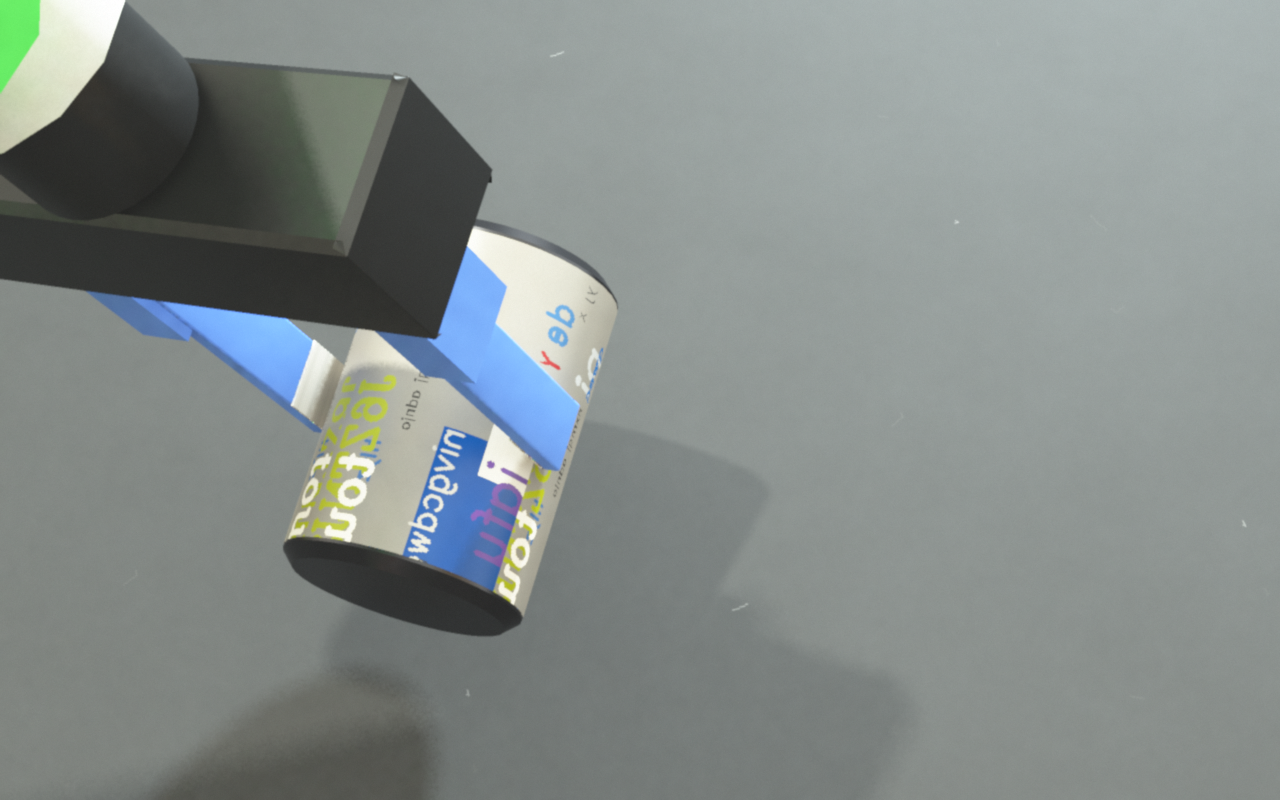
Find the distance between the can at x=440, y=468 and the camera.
70 centimeters
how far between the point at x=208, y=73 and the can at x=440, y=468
16 centimeters
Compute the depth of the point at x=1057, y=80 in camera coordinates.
95 centimeters
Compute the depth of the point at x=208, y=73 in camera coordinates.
58 centimeters
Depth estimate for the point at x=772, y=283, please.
89 centimeters
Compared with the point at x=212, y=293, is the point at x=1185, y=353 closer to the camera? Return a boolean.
False
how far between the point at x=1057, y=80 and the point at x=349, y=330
29 centimeters
